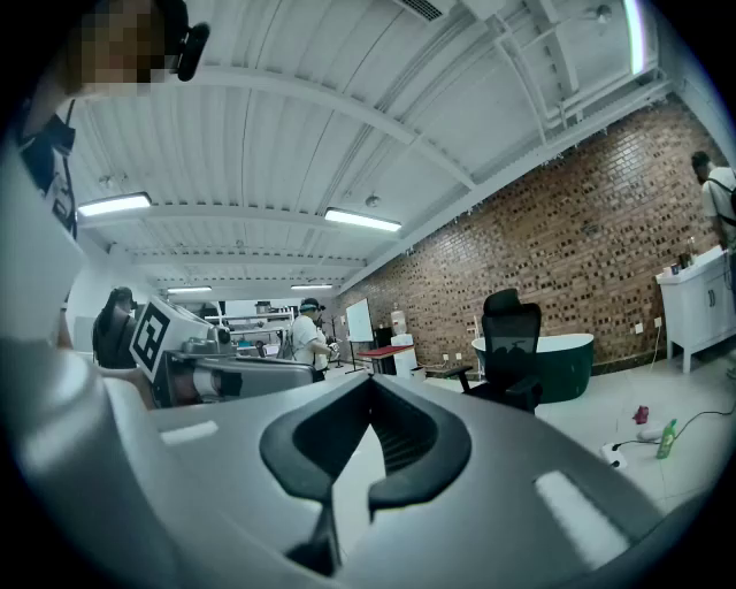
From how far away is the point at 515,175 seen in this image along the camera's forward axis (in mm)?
1545

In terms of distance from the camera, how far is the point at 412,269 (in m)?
3.178

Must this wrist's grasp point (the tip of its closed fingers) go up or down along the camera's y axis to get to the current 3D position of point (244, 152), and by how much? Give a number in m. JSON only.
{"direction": "up", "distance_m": 1.440}

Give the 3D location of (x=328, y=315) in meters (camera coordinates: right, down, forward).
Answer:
(-1.502, 0.829, 5.800)

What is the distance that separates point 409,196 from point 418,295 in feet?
5.506

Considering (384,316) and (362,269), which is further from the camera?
(362,269)

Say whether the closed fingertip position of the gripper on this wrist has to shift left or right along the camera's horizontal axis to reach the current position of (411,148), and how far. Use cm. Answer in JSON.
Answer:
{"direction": "right", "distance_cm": 38.5}

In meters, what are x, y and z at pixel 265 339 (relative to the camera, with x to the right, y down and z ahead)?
(-3.298, 1.491, 4.755)

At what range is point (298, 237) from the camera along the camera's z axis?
2.999m

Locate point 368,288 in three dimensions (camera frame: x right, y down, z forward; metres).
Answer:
(-0.096, -0.087, 4.474)

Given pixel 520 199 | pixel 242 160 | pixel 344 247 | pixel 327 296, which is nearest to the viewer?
pixel 242 160

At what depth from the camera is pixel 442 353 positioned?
105.12 inches

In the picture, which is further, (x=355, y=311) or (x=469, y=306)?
(x=355, y=311)

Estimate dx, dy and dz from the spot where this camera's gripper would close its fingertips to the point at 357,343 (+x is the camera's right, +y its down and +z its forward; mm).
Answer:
(-391, 1305, 4319)

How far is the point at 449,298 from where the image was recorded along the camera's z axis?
2.555 m

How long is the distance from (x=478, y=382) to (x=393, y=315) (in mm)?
1781

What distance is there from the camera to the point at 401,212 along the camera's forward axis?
2.828m

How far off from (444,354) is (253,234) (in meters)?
3.802

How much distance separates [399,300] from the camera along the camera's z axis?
3.504 metres

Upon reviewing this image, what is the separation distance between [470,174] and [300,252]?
11.390ft

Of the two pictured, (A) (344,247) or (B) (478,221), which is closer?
(B) (478,221)

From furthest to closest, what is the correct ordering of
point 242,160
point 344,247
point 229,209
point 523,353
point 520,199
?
1. point 344,247
2. point 229,209
3. point 520,199
4. point 242,160
5. point 523,353

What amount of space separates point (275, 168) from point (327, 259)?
261.3 cm

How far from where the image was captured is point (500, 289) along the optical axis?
1.901 m

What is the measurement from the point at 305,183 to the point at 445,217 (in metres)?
2.091

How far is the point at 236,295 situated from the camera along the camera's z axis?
4351 millimetres

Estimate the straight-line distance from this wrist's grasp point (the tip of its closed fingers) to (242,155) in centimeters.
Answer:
224.5
